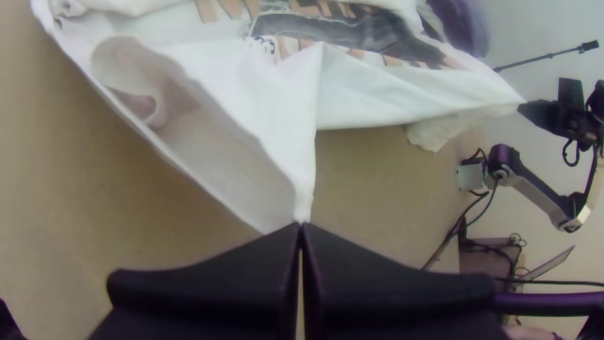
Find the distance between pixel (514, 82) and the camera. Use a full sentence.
From the lens, pixel (514, 82) is about 143.8 cm away.
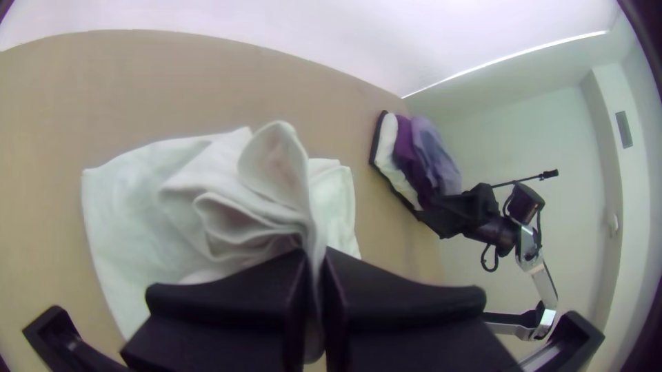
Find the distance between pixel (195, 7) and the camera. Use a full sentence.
From the lens, pixel (195, 7) is about 31.3 cm away.
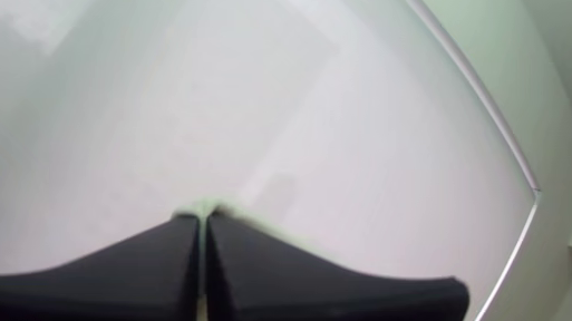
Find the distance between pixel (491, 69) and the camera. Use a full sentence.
From the lens, pixel (491, 69) is about 65.5 cm away.
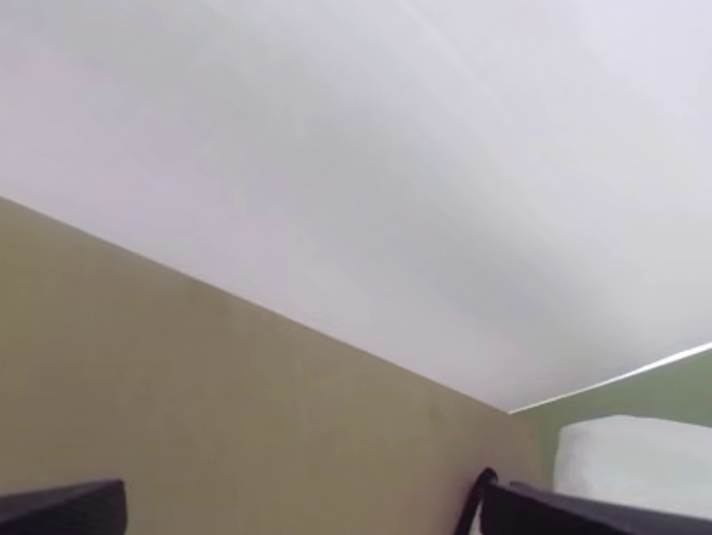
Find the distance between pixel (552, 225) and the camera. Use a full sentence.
From the lens, pixel (552, 225) is about 63.6 cm away.
